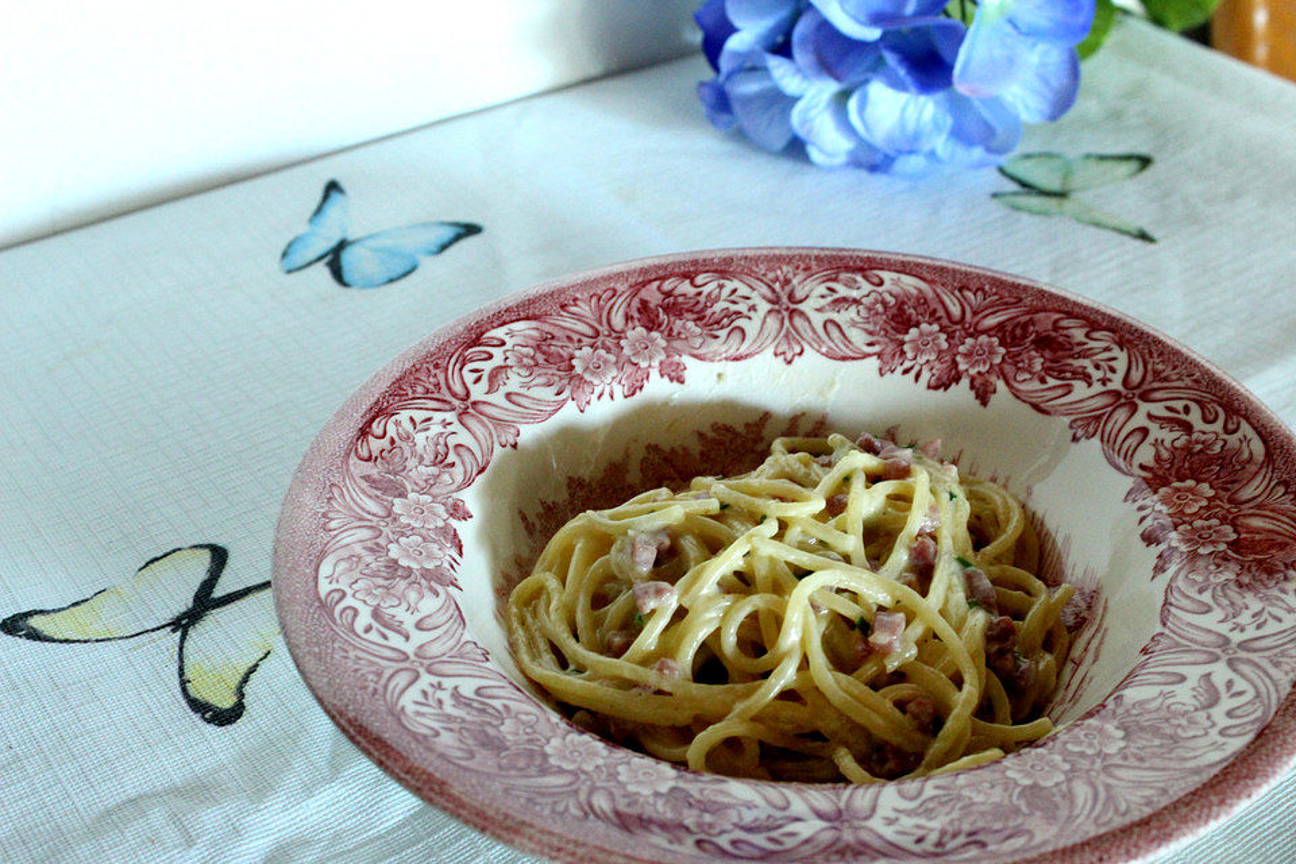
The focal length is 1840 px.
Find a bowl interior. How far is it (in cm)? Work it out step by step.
Location: (817, 405)
Edges: (498, 459), (1136, 519)
Span in the image = √((1136 - 498)² + (519 - 459)²) = 641 px
Real span ≈ 15.3 cm
Distance from the camera = focal length × real span / span in the image = 1840 × 15.3 / 641 = 43.9 cm
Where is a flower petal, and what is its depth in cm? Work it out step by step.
Location: (898, 119)
Edges: (847, 105), (948, 131)
Span in the image = √((948 - 847)² + (131 - 105)²) = 104 px
Real span ≈ 3.2 cm
Distance from the camera = focal length × real span / span in the image = 1840 × 3.2 / 104 = 56.6 cm
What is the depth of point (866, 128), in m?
0.560
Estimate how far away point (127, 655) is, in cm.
43.1
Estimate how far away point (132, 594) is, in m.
0.445
